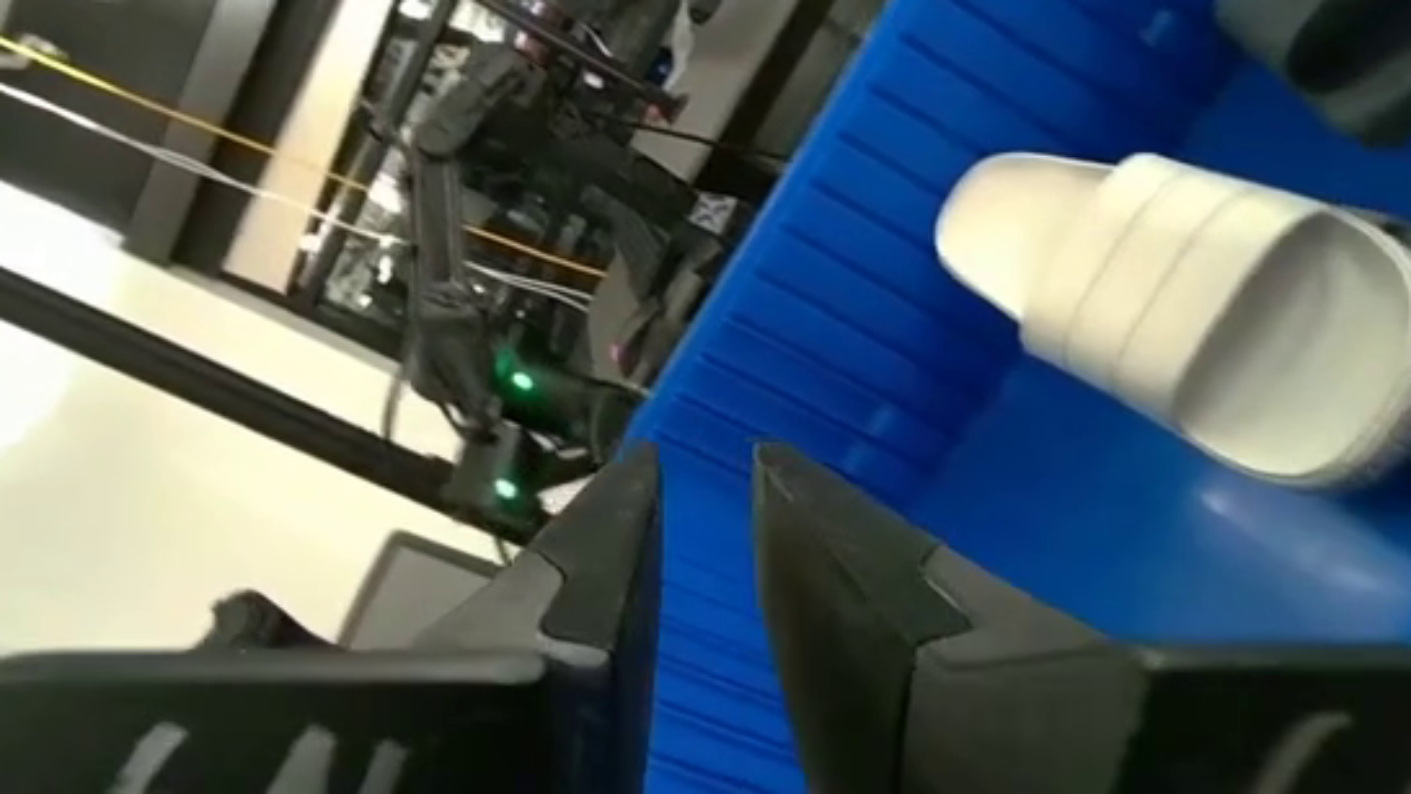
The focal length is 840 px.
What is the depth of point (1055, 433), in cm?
48.4
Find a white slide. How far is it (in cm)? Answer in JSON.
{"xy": [1205, 290], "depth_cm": 30.6}
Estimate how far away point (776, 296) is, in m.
0.523
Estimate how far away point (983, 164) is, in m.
0.470
